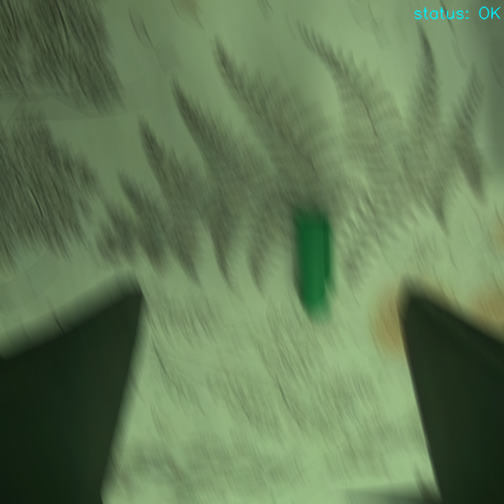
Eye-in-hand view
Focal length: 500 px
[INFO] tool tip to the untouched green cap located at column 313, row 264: 0.044 m.
